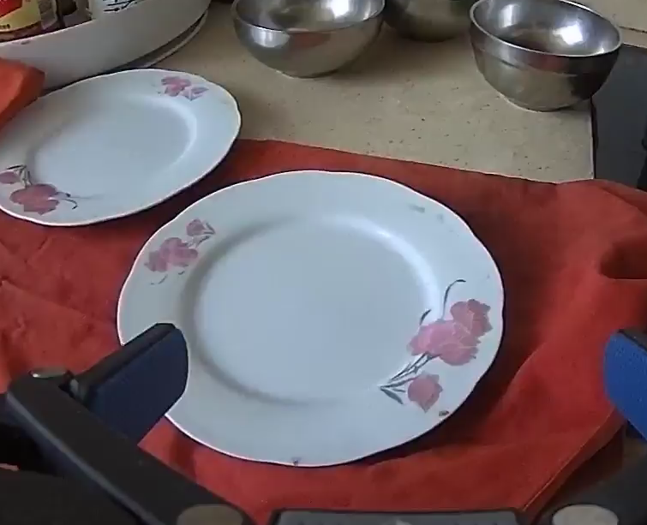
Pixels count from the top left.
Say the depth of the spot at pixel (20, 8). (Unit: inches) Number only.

16.4

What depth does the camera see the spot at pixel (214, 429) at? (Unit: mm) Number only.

246

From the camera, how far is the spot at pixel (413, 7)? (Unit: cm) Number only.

47.6

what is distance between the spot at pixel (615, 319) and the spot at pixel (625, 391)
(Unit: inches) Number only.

5.9

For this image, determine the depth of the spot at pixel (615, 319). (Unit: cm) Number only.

24.9

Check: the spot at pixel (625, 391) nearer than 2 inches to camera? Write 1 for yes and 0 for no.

0

